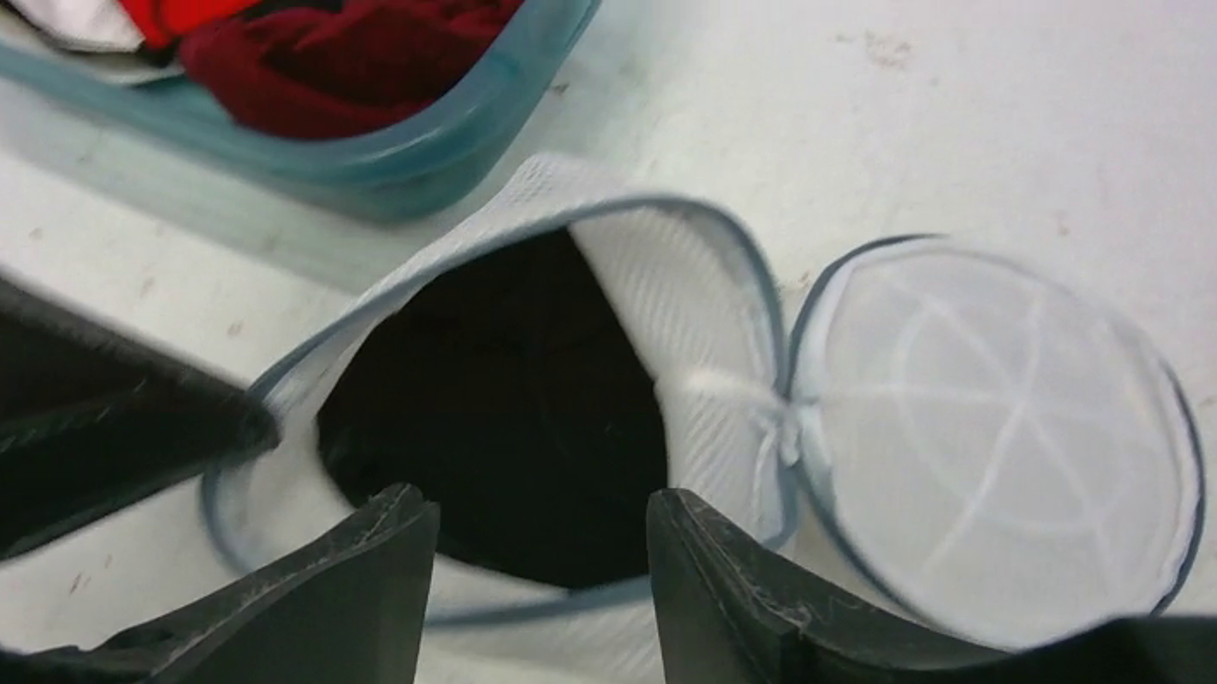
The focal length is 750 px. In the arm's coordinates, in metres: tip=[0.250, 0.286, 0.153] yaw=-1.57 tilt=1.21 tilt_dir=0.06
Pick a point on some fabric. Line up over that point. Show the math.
Fabric: at (318, 76)
Going straight down, the gripper lands at: (589, 573)
Error right in the image ≈ -0.104 m
Error up in the image ≈ 0.193 m
Image right, in the arm's axes = (cos(yaw), sin(yaw)) = (cos(-1.57), sin(-1.57)) = (0.001, -1.000)
Image up, in the arm's axes = (-sin(yaw), cos(yaw)) = (1.000, 0.001)
Move = error right × image right + error up × image up = -0.104 × (0.001, -1.000) + 0.193 × (1.000, 0.001) = (0.193, 0.104) m
Goal = tip + move = (0.250, 0.286) + (0.193, 0.104) = (0.443, 0.390) m
Distance to move = √(0.193² + 0.104²) = 0.219 m
Already lined up (within 0.02 m)? 0.219 ≥ 0.02, so no
